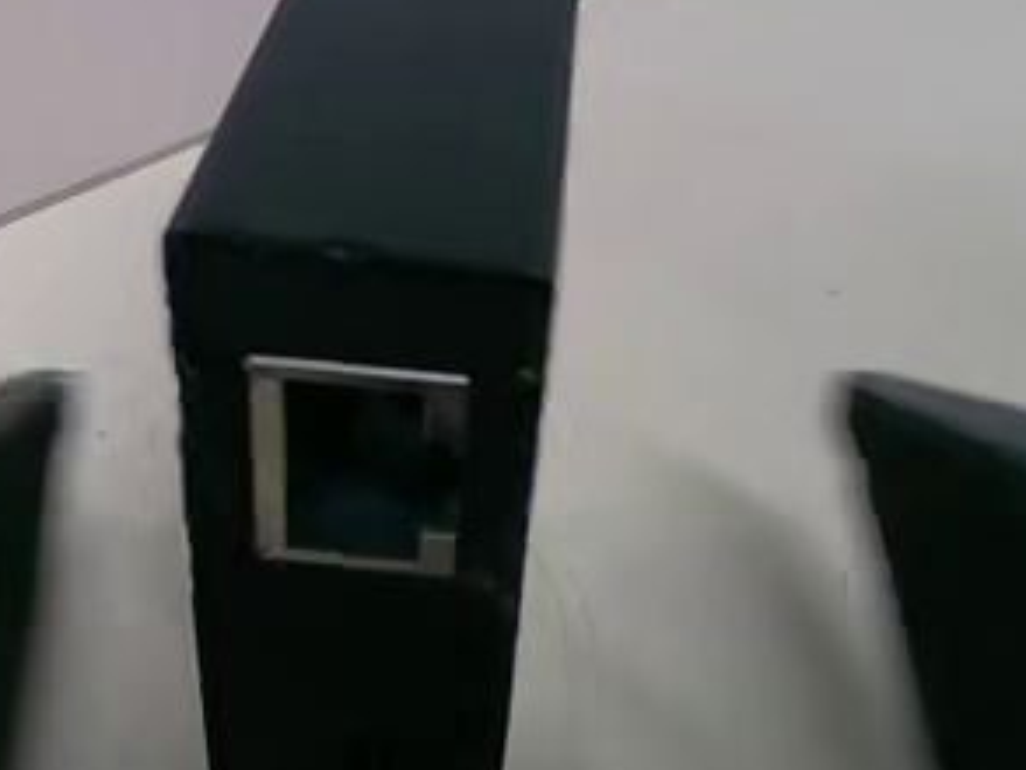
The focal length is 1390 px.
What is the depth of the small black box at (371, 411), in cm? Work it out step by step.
Actual size: about 1.9 cm
Edge pixels: (184, 392), (532, 429)
Size in the image = sqrt((532 - 184)^2 + (429 - 392)^2) = 350 px
Depth = focal length * actual size / size in the image = 1390 * 1.9 / 350 = 7.5 cm
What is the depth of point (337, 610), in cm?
7.9
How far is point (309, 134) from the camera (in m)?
0.078
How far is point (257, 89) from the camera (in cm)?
8.3
